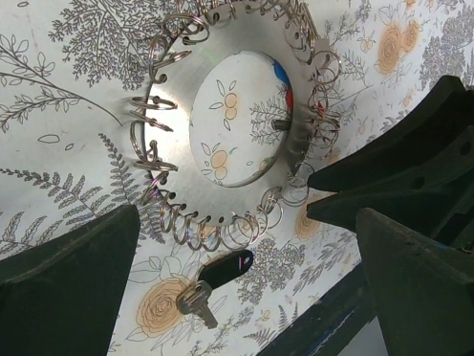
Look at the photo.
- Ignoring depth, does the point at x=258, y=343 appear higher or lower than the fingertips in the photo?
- lower
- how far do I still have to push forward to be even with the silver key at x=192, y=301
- 0.010 m
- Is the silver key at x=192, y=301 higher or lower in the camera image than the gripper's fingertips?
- lower
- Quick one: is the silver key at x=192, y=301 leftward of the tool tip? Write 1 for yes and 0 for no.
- 1
